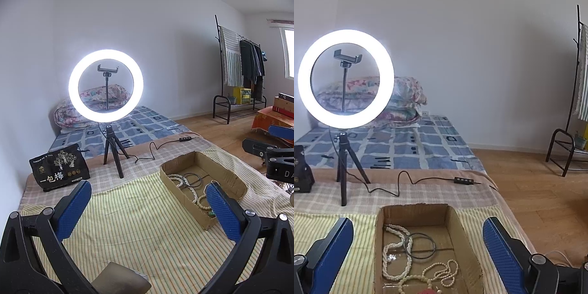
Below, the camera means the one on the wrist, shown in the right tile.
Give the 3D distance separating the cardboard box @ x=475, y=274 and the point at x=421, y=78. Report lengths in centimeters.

159.9 cm

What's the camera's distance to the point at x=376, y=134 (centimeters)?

111.5 cm

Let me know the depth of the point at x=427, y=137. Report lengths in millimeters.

1146 mm

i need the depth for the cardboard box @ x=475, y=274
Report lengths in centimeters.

29.6 cm

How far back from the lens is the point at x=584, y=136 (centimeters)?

172.4 cm

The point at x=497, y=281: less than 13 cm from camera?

no

